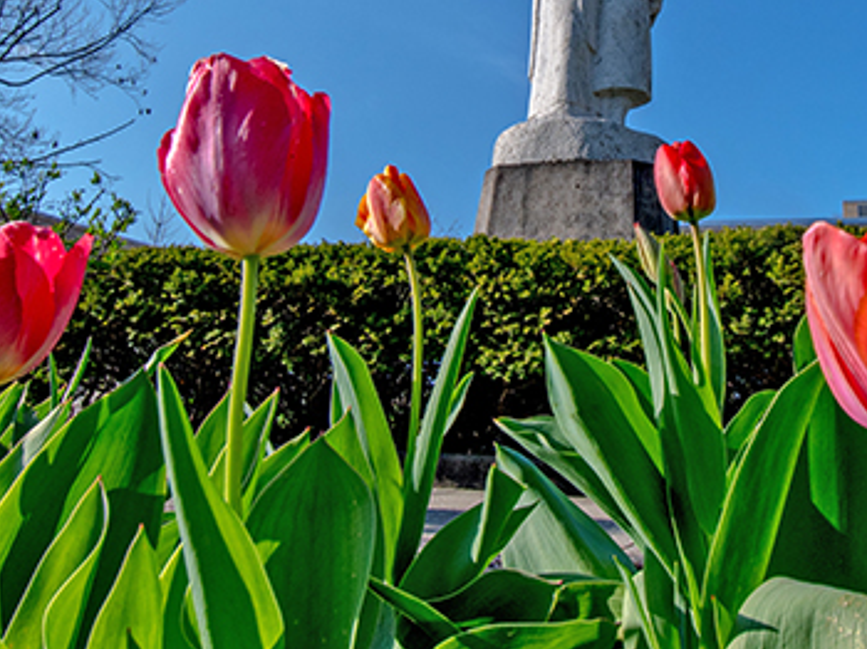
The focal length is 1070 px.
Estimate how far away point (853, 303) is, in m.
0.313
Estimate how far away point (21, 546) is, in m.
0.518
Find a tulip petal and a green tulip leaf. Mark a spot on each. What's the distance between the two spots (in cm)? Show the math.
Tulip petal: at (840, 305), depth ~ 31.6 cm
Green tulip leaf: at (224, 585), depth ~ 38.7 cm
Gap in the image plane ~ 22.4 cm
Depth gap = 38.7 - 31.6 = 7.1 cm
Total distance = sqrt(gap in the image plane**2 + depth gap**2) = sqrt(22.4**2 + 7.1**2) = 23.5 cm
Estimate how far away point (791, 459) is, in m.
0.462
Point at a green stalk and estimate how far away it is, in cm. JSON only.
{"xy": [239, 385], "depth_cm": 41.9}
